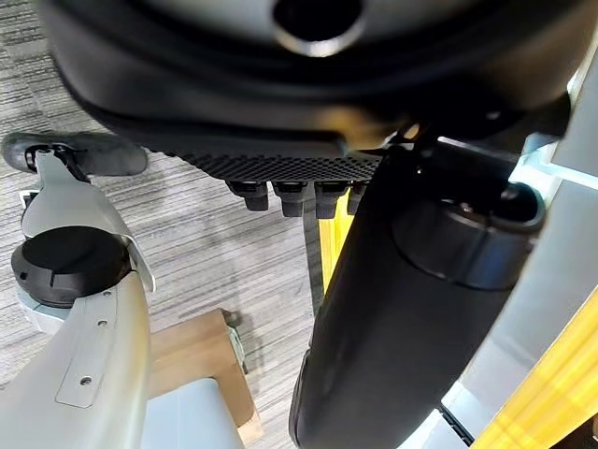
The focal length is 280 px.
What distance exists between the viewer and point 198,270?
0.69 meters

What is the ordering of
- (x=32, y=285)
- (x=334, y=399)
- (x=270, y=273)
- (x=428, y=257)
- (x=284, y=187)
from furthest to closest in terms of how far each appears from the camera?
(x=270, y=273), (x=32, y=285), (x=284, y=187), (x=334, y=399), (x=428, y=257)

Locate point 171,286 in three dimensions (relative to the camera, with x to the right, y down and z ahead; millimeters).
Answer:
(-339, 125, 671)

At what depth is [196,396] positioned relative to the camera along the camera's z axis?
56.0 cm

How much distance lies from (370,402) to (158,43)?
0.09m

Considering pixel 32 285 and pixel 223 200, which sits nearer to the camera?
pixel 32 285

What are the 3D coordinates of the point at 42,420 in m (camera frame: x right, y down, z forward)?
(-0.166, 0.114, 0.168)

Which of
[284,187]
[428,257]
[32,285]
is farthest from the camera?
[32,285]

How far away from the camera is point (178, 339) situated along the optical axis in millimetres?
687

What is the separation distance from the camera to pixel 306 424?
3.28 inches

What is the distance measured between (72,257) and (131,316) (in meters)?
0.07

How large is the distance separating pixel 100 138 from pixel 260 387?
892 mm

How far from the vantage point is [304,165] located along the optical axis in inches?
3.36

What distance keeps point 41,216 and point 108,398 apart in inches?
8.47

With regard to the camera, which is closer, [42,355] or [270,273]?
[42,355]

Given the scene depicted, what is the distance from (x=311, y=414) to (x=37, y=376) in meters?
0.22

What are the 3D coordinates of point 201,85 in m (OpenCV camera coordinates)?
(-0.017, -0.023, 0.044)

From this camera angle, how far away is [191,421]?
515mm

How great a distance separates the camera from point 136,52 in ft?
0.13

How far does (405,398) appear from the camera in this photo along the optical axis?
0.07 metres

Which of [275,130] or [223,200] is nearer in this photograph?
[275,130]

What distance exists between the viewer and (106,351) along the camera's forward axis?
21.3cm

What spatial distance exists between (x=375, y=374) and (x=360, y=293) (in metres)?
0.02
